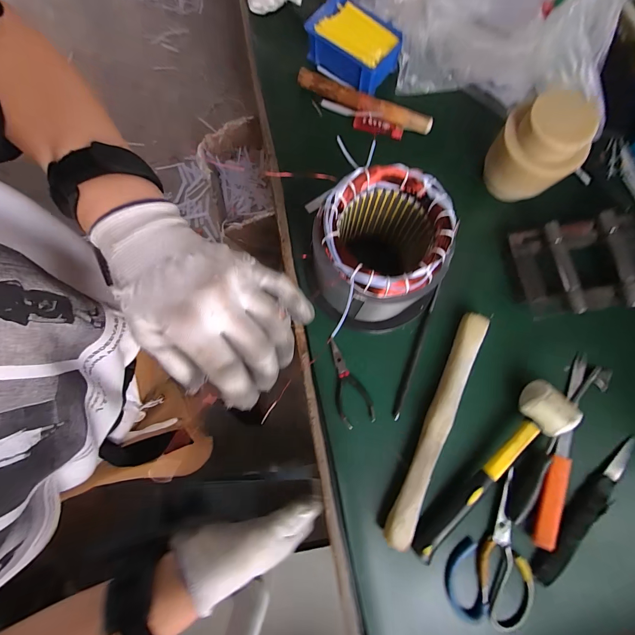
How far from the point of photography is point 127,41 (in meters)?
1.606

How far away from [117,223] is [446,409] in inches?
16.86

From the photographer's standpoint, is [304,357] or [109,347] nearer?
[109,347]

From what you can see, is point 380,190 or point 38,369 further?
point 380,190

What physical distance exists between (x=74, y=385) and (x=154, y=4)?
226.2 centimetres

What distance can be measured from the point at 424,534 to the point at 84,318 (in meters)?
0.455

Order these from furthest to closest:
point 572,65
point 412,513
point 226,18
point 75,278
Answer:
point 226,18
point 572,65
point 412,513
point 75,278

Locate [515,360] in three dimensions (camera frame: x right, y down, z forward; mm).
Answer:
(291, 63, 469)

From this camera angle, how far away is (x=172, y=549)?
0.286m

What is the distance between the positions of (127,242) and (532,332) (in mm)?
516

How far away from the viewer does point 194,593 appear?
257mm

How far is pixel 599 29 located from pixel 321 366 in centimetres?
66.3

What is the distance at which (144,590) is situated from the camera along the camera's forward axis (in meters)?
0.255

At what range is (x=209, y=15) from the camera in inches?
62.88

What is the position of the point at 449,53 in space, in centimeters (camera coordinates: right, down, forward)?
(23.0, -46.1, 55.6)

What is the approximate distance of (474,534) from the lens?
1.409ft

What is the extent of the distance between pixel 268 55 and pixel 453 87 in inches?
13.35

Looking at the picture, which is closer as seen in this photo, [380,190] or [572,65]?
[380,190]

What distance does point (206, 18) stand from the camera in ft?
5.239

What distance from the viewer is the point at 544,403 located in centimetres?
42.6

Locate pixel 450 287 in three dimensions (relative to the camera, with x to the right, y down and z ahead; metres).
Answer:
(0.207, -0.046, 0.495)

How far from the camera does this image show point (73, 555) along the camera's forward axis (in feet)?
0.915

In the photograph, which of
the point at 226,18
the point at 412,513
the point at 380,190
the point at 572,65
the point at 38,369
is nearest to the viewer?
the point at 38,369
